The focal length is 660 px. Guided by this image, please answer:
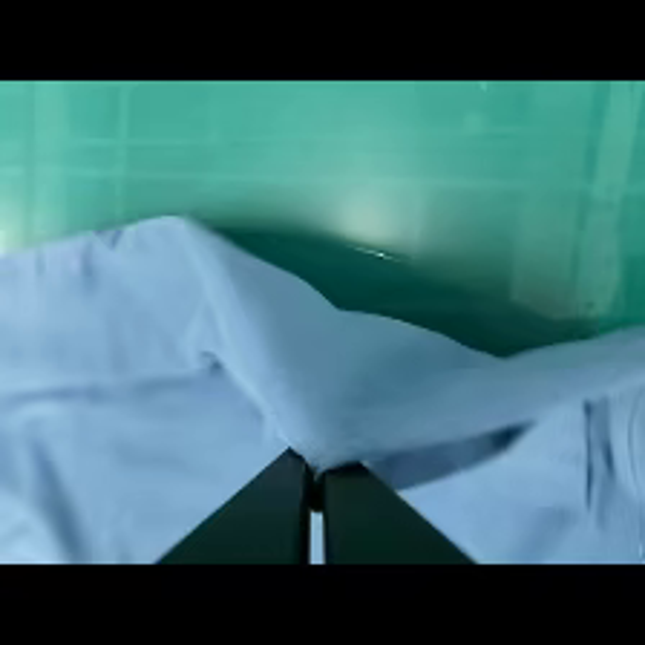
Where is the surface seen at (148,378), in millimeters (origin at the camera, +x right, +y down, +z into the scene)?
(-75, 12, 376)

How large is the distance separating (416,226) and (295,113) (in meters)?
0.087

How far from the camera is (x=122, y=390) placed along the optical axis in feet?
1.260

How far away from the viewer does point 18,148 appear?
1.372ft

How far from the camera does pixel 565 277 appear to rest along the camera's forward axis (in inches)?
11.41

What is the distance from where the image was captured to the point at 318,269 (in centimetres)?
33.9

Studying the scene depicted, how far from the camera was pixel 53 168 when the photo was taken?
40.9 cm

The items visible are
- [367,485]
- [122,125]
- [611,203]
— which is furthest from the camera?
[122,125]

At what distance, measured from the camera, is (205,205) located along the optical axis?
0.365 metres

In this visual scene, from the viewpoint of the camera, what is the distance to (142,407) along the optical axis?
0.380m

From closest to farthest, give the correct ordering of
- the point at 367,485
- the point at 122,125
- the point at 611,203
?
the point at 367,485, the point at 611,203, the point at 122,125

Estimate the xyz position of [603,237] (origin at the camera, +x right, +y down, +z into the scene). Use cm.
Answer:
(13.8, -5.2, 28.2)

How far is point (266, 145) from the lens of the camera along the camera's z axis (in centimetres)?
34.5

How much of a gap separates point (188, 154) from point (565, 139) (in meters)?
0.193

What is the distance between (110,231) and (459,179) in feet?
0.647

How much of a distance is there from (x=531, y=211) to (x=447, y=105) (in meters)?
0.063

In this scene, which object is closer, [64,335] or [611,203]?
[611,203]

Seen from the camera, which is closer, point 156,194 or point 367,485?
point 367,485

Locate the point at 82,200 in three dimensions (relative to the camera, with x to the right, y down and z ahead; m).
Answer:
(-0.120, -0.096, 0.402)

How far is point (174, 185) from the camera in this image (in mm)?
372

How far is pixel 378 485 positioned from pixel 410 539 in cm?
2.6

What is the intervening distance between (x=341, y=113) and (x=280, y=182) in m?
0.045
